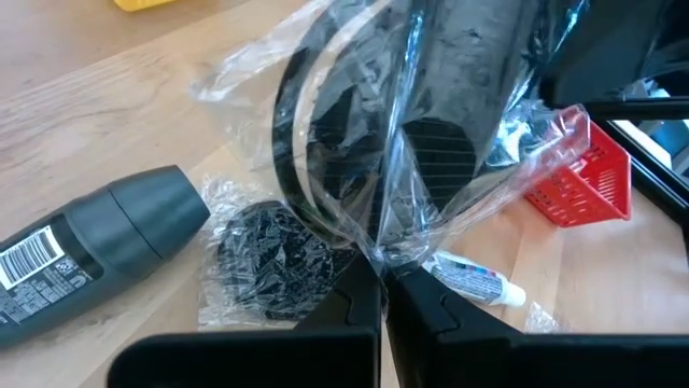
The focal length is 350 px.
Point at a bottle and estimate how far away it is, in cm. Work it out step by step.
Location: (99, 244)
Endpoints: (64, 206), (113, 296)
Size in pixels = √((113 − 64)² + (296 − 206)²) = 102 px
Actual size ≈ 4.4 cm
Distance from the camera = focal length × actual size ÷ size in pixels = 350 × 4.4 ÷ 102 = 15.1 cm
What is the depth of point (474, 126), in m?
0.089
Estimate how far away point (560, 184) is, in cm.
31.1
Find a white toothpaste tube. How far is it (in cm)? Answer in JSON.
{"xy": [481, 285], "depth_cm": 24.5}
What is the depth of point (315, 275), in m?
0.208
